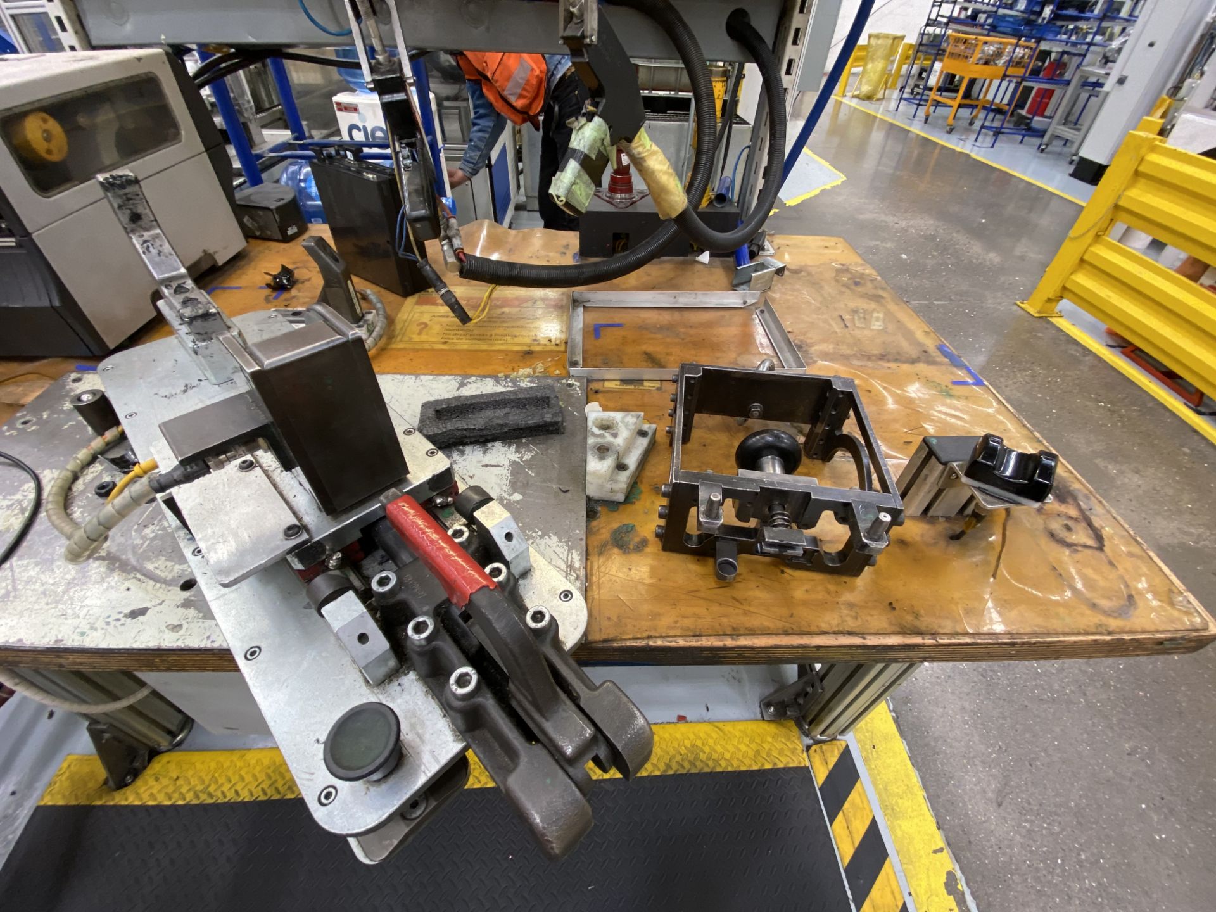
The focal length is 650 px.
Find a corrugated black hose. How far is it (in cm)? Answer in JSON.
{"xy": [775, 149], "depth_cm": 99.0}
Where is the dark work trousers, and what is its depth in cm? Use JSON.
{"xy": [558, 145], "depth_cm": 215.9}
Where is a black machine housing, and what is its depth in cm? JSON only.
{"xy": [777, 487], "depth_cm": 68.3}
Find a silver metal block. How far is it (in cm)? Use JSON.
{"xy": [240, 519], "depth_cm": 57.1}
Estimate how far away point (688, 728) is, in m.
1.166
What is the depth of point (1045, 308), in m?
2.355
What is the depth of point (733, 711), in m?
1.194
